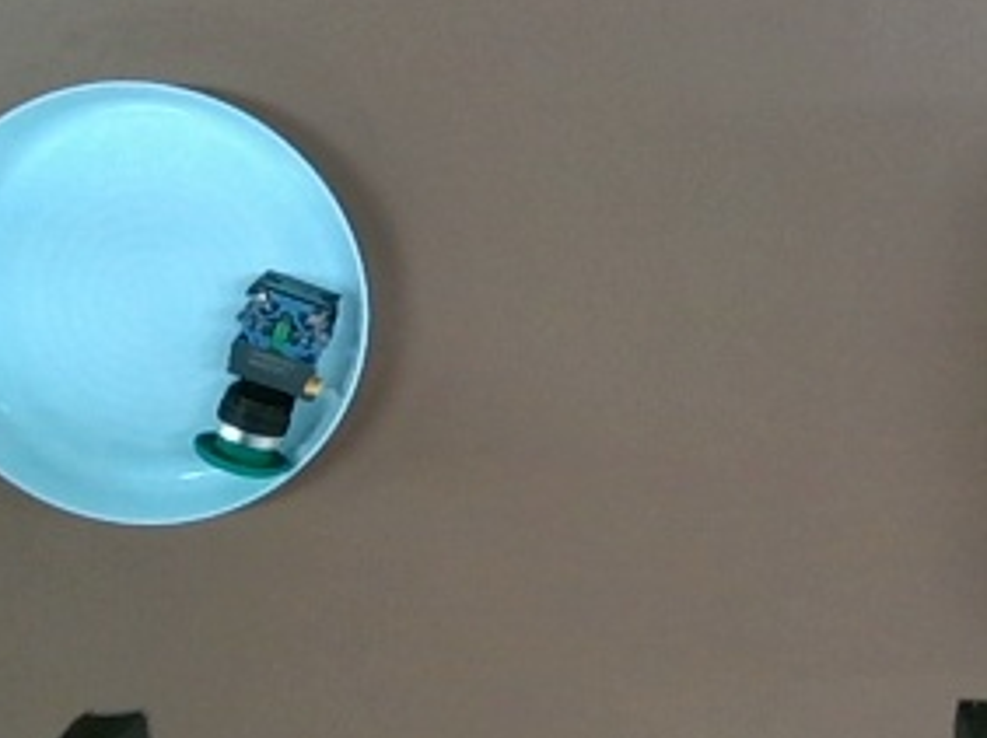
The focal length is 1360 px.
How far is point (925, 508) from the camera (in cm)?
59.2
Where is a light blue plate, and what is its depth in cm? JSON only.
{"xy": [96, 236], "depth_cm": 55.4}
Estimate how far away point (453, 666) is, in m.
0.596
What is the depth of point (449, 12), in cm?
54.6
